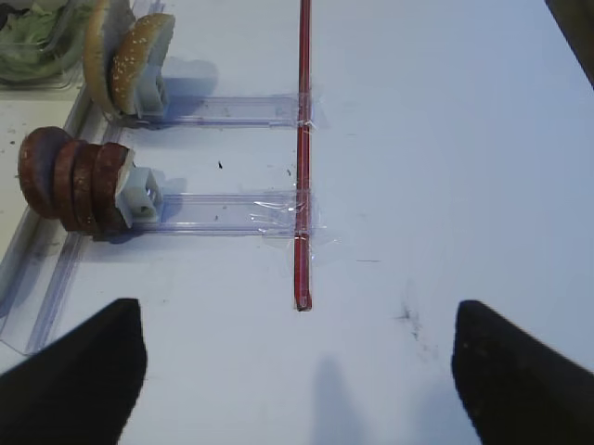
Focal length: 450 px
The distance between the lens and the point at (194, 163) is 0.377m.
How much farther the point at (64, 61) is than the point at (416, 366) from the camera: 0.159m.
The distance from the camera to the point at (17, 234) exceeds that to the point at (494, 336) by 0.211m.
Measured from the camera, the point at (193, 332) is 0.293m away.
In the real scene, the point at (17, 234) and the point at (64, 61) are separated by 0.208m, point to point.
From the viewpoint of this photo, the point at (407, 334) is 0.290m away.
